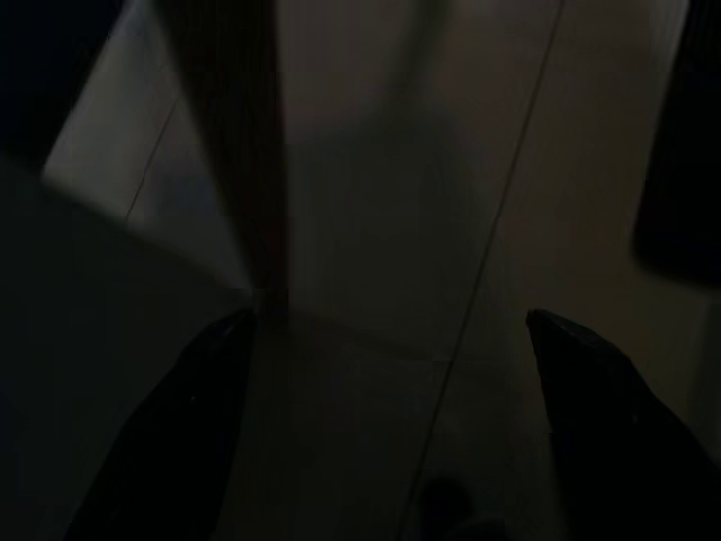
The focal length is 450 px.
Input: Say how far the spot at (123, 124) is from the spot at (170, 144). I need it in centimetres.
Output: 10.1
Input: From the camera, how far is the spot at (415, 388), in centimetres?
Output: 65.4
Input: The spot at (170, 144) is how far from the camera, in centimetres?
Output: 81.4
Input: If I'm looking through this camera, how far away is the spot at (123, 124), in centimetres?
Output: 82.3
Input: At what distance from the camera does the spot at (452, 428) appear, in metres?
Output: 0.636
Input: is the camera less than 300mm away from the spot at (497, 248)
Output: nope
